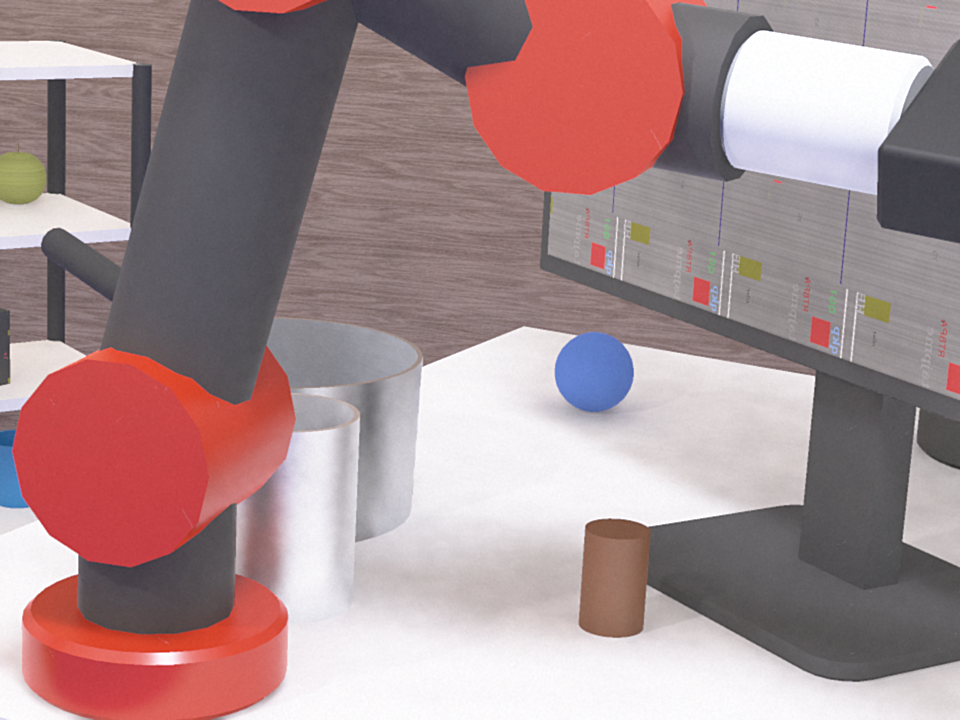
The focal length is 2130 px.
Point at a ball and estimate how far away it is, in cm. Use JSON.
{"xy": [594, 372], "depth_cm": 148.5}
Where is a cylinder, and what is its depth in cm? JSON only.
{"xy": [614, 577], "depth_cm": 108.9}
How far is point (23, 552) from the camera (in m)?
1.175
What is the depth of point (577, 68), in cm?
90.6
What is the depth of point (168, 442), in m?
0.932
